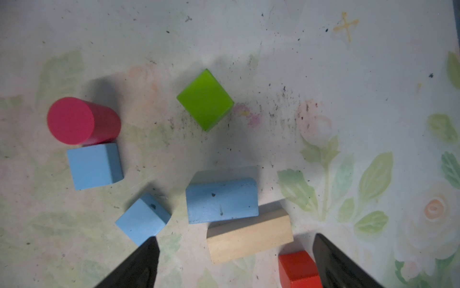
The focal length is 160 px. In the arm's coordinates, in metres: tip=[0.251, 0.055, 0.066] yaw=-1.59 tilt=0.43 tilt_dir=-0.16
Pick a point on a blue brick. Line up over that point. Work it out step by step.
Blue brick: at (221, 201)
Where the gripper would land: (230, 210)
Error right in the image ≈ -0.007 m
Error up in the image ≈ 0.008 m
Image right, in the arm's axes = (cos(yaw), sin(yaw)) = (cos(-1.59), sin(-1.59)) = (-0.019, -1.000)
Image up, in the arm's axes = (-sin(yaw), cos(yaw)) = (1.000, -0.019)
Move = error right × image right + error up × image up = -0.007 × (-0.019, -1.000) + 0.008 × (1.000, -0.019) = (0.008, 0.007) m
Target = tip + move = (0.251, 0.055) + (0.008, 0.007) = (0.259, 0.062) m
Distance to move = √(0.008² + 0.007²) = 0.011 m
Lined up to begin with (within 0.02 m)? 0.011 < 0.02, so yes
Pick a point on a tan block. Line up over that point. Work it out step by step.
Tan block: at (249, 235)
Where the gripper would land: (230, 210)
Error right in the image ≈ 0.017 m
Error up in the image ≈ -0.022 m
Image right, in the arm's axes = (cos(yaw), sin(yaw)) = (cos(-1.59), sin(-1.59)) = (-0.019, -1.000)
Image up, in the arm's axes = (-sin(yaw), cos(yaw)) = (1.000, -0.019)
Move = error right × image right + error up × image up = 0.017 × (-0.019, -1.000) + (-0.022) × (1.000, -0.019) = (-0.022, -0.017) m
Target = tip + move = (0.251, 0.055) + (-0.022, -0.017) = (0.229, 0.038) m
Distance to move = √((-0.022)² + (-0.017)²) = 0.028 m
Lined up to begin with (within 0.02 m)? 0.028 ≥ 0.02, so no
